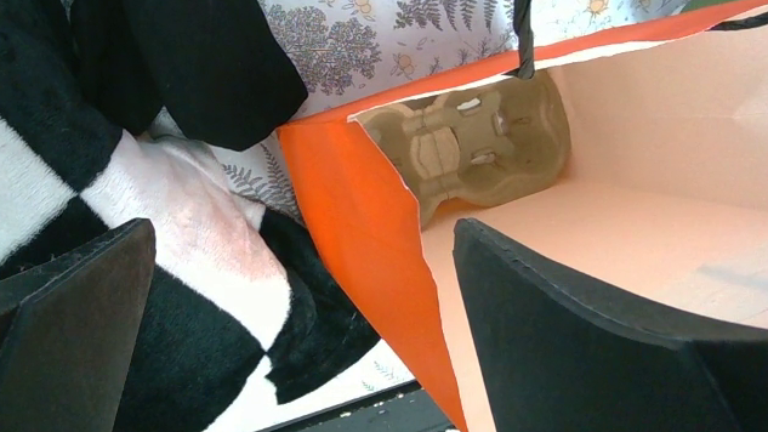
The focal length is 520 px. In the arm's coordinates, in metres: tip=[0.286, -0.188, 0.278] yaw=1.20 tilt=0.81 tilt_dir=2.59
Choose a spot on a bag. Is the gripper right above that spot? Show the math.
Bag: pixel (688, 188)
Going straight down, the gripper lands at: (246, 154)
Error right in the image ~ 0.254 m
Error up in the image ~ -0.012 m
Image right, in the arm's axes = (cos(yaw), sin(yaw)) = (cos(1.20), sin(1.20)) = (0.362, 0.932)
Image up, in the arm's axes = (-sin(yaw), cos(yaw)) = (-0.932, 0.362)
Move = error right * image right + error up * image up = 0.254 * (0.362, 0.932) + (-0.012) * (-0.932, 0.362) = (0.103, 0.232) m
Target = tip + move = (0.286, -0.188) + (0.103, 0.232) = (0.389, 0.044) m
Distance to move = sqrt(0.103**2 + 0.232**2) = 0.254 m
Lined up (within 0.02 m)? 0.254 >= 0.02, so no
